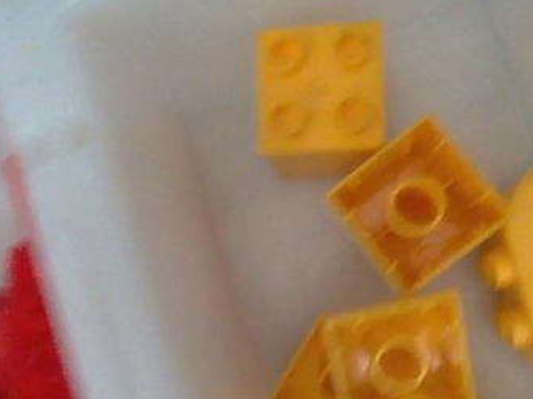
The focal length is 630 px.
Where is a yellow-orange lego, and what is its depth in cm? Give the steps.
Pixel: (417, 207)
Endpoints: (364, 248), (470, 165)
Apparent size = √((470 − 364)² + (248 − 165)²) = 135 px
True size ≈ 3.1 cm
Depth = focal length × true size ÷ apparent size = 630 × 3.1 ÷ 135 = 14.5 cm
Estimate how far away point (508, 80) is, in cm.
18.2
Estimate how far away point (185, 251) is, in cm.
15.5
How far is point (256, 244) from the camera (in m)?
0.20
